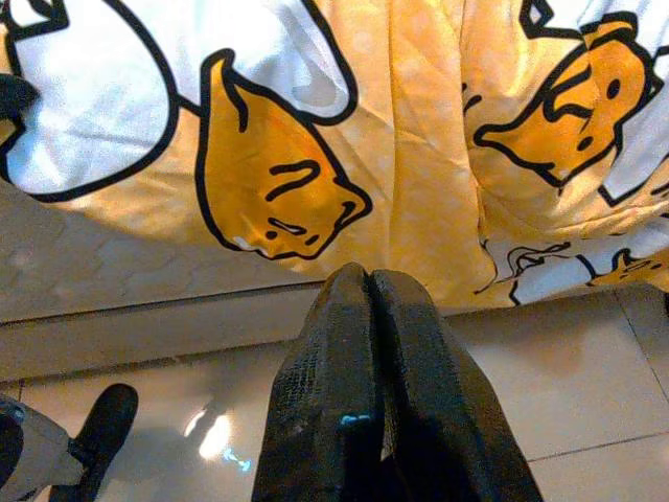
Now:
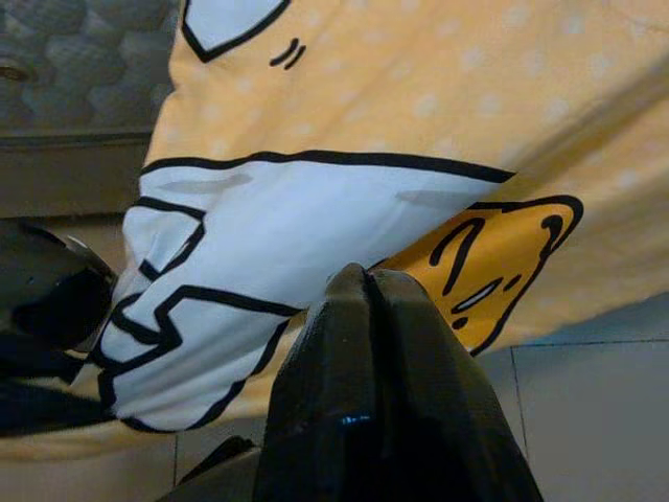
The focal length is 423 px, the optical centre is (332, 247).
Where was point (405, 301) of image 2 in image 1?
on the gripper
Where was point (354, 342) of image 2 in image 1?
on the gripper
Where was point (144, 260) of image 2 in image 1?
out of view
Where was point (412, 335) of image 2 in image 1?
on the gripper
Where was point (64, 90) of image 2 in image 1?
out of view
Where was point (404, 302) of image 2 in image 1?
on the gripper
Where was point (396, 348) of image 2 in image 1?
on the gripper
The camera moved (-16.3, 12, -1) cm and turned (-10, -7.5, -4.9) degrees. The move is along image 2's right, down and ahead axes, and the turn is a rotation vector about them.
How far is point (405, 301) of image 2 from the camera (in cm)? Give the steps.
Same point in image 1: it moves with the camera, so can't triangulate
Depth ≈ 7.5 cm
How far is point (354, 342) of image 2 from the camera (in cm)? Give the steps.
Same point in image 1: it moves with the camera, so can't triangulate
Depth ≈ 6.5 cm
